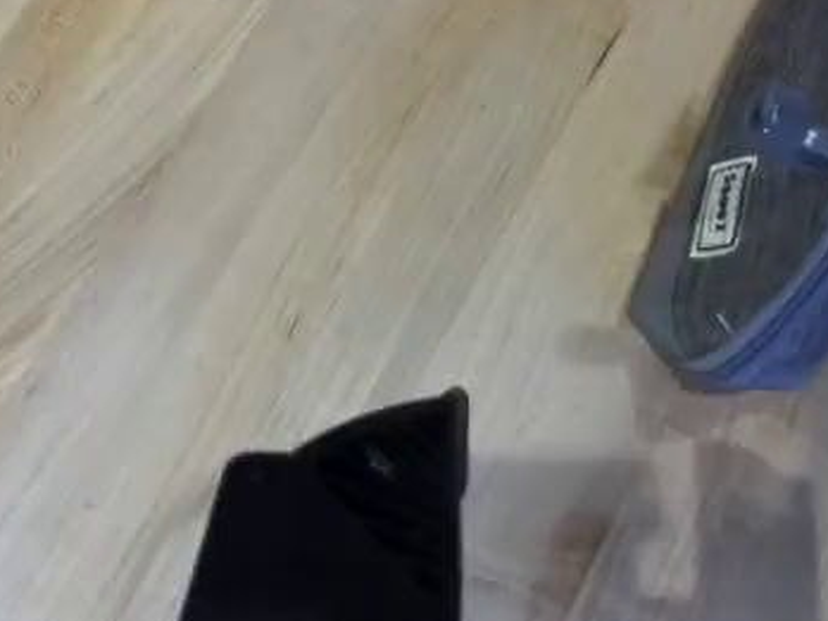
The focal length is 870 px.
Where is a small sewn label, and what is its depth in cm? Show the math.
Pixel: (729, 179)
Opposite edges: (712, 255), (733, 159)
Apparent size = √((733 - 712)² + (255 - 159)²) = 98 px
Physical size ≈ 3.6 cm
Depth = focal length × physical size / apparent size = 870 × 3.6 / 98 = 32.0 cm
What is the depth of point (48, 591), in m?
0.322
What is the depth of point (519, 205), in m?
0.357
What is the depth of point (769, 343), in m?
0.291
